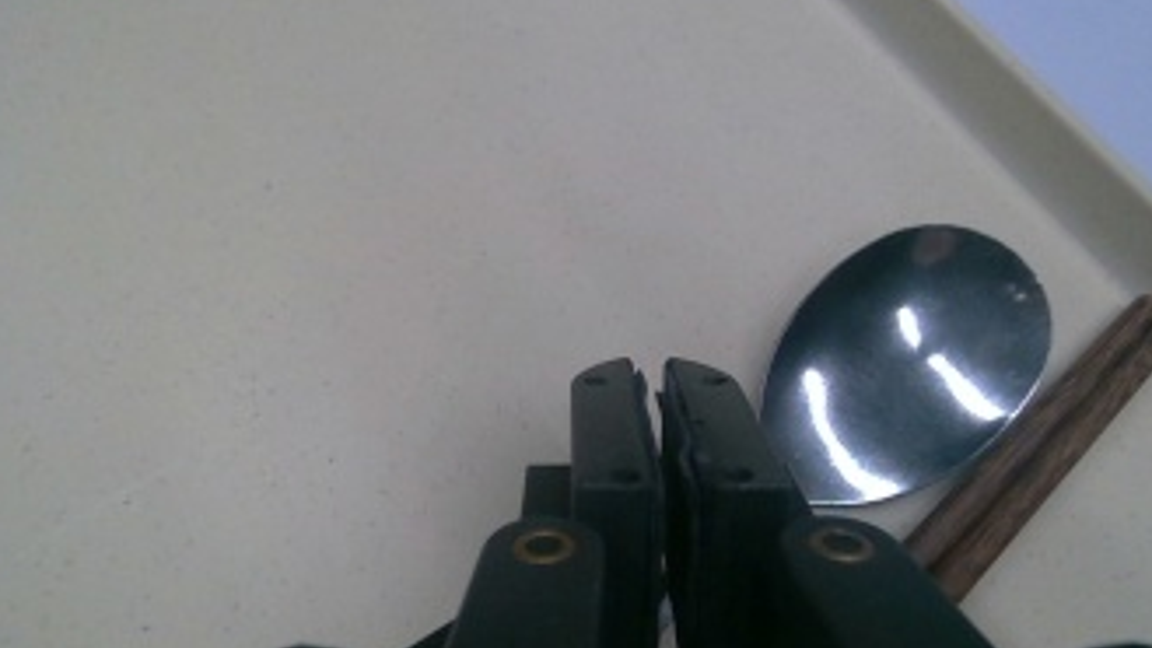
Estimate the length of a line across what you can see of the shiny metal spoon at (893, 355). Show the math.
True span: about 3.5 cm
Opposite edges: (820, 282), (983, 446)
Apparent span = sqrt((983 - 820)^2 + (446 - 282)^2) = 231 px
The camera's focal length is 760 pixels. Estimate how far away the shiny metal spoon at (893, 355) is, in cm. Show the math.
Depth = focal length * true span / apparent span = 760 * 3.5 / 231 = 11.5 cm
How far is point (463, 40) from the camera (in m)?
0.15
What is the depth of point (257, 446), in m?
0.12
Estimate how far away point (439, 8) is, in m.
0.16
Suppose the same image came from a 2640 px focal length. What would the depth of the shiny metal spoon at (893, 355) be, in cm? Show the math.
Depth = focal length * true span / apparent span = 2640 * 3.5 / 231 = 40.0 cm
